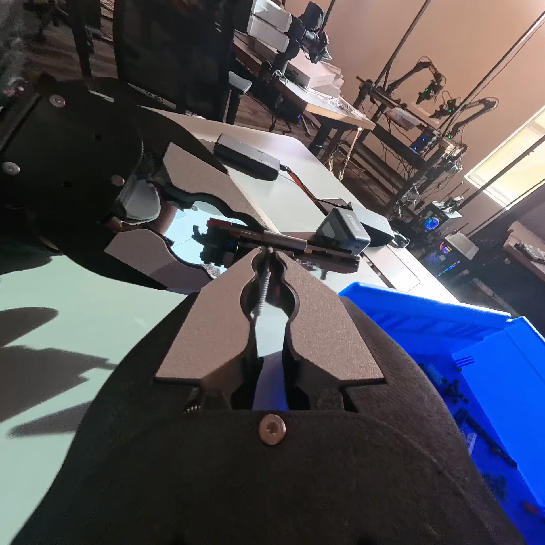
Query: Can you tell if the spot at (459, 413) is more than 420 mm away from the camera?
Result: No
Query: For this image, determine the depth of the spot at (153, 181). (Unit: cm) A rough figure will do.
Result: Approx. 16 cm
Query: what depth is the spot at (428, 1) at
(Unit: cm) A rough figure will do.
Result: Approx. 199 cm
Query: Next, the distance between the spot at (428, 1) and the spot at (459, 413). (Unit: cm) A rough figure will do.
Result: Approx. 327 cm
